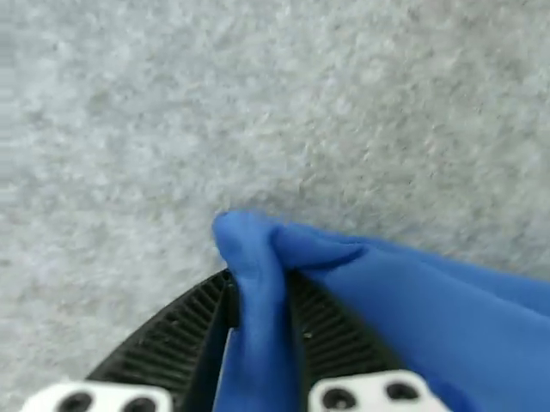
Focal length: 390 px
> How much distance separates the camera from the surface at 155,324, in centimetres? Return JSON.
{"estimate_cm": 9.6}
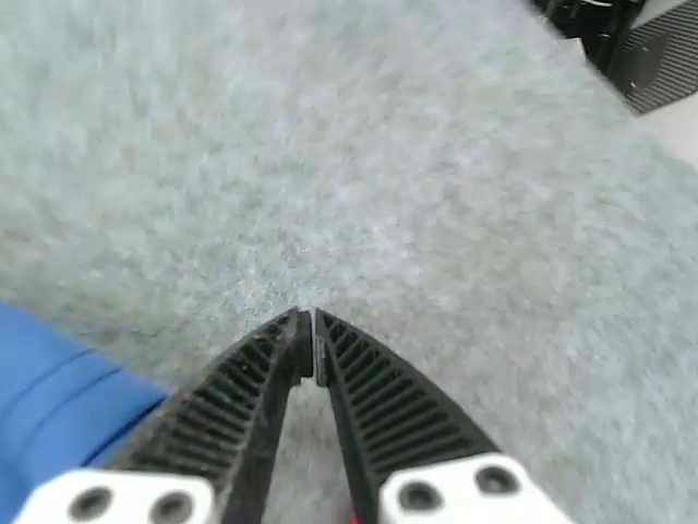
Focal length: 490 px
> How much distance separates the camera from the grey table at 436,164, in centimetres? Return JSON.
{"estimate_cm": 19.0}
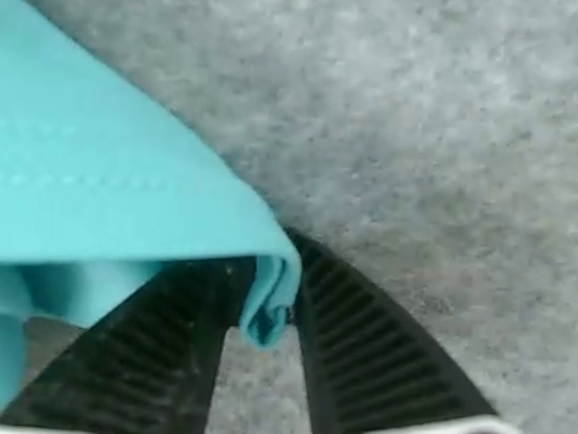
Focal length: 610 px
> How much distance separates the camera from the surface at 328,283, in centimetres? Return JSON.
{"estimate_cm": 11.2}
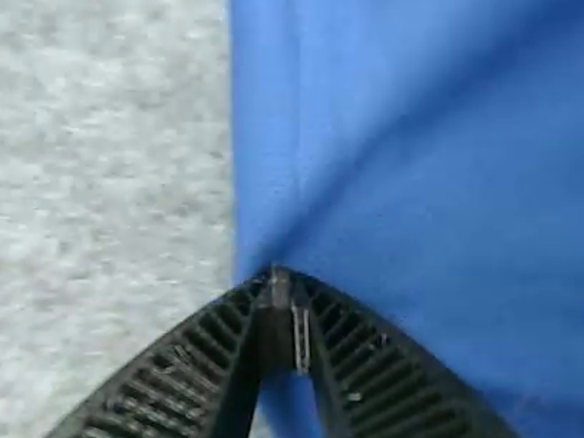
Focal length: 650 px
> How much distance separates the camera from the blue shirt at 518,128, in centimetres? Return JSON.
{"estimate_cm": 12.1}
